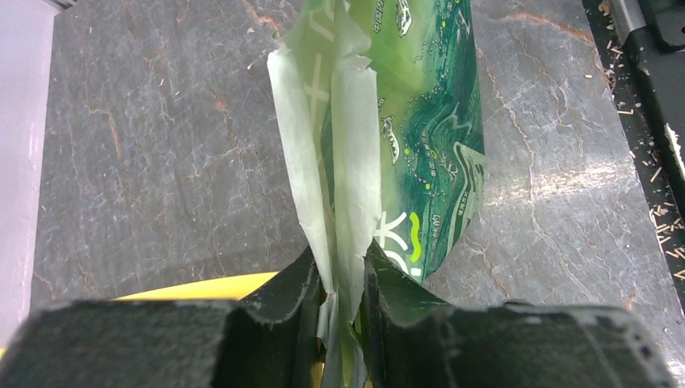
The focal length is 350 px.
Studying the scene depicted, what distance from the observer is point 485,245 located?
0.916 ft

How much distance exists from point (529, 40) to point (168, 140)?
1.330 ft

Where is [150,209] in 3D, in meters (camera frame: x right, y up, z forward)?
(-0.239, -0.018, 0.420)

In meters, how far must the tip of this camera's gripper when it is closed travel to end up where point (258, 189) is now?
0.239

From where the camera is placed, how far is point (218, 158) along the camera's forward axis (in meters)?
0.395

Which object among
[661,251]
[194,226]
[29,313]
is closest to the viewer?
[661,251]

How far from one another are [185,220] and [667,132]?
0.448 meters

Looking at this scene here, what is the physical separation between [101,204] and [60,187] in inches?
3.85

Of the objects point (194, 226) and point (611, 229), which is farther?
point (194, 226)

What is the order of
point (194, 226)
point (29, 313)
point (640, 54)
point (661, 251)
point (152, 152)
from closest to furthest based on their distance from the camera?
point (661, 251), point (640, 54), point (194, 226), point (152, 152), point (29, 313)

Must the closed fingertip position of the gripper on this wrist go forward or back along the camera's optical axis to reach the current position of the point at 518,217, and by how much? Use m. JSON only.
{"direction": "forward", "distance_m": 0.125}

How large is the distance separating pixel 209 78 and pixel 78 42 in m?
0.294

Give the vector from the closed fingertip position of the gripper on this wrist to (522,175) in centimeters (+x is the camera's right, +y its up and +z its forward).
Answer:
(14.1, 3.4, 12.9)

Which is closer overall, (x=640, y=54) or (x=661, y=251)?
(x=661, y=251)

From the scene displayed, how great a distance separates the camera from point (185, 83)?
17.17 inches

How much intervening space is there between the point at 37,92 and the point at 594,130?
743mm

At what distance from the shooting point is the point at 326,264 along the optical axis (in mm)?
106

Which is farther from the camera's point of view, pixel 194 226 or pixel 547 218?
pixel 194 226

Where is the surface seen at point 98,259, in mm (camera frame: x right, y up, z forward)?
(-318, -82, 440)

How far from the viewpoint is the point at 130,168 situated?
446mm

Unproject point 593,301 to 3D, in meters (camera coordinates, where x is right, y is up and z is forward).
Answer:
(0.176, -0.076, 0.248)

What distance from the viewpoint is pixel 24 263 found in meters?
0.489

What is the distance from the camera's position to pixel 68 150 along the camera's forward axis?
50.1 centimetres

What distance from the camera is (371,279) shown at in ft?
0.312

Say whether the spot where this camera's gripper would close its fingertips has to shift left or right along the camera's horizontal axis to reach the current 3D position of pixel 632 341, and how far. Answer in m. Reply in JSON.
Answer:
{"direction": "right", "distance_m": 0.029}

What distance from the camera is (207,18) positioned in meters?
0.442

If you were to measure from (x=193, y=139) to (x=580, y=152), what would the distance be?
39.3 centimetres
